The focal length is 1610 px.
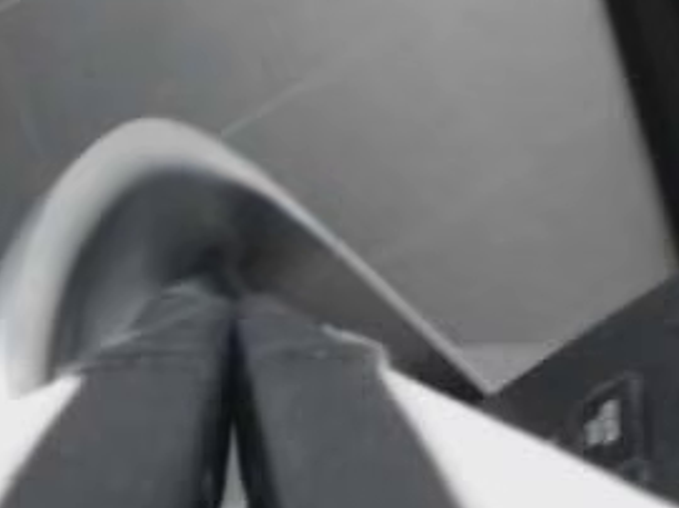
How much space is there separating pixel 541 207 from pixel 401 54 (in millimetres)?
59

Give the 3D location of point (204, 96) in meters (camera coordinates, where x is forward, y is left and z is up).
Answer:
(0.354, 0.030, 0.035)

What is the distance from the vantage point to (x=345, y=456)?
8.4cm

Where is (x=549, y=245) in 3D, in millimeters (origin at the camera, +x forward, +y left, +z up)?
(411, -53, 2)

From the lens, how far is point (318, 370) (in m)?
0.10

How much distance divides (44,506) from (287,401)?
2.2 centimetres

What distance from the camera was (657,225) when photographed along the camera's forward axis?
42.5cm

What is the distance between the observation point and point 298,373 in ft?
0.33

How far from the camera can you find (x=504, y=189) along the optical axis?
400 millimetres

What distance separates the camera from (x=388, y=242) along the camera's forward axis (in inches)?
15.28

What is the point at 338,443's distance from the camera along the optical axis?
8.6 cm

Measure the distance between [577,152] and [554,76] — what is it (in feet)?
0.07

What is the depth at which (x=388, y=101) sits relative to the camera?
1.243 ft

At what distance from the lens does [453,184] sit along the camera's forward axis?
39.3cm

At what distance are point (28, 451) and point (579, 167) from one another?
33.7cm

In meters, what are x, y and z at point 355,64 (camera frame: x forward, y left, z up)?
(0.372, -0.004, 0.044)

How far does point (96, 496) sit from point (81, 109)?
270 millimetres

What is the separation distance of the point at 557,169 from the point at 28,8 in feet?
0.48
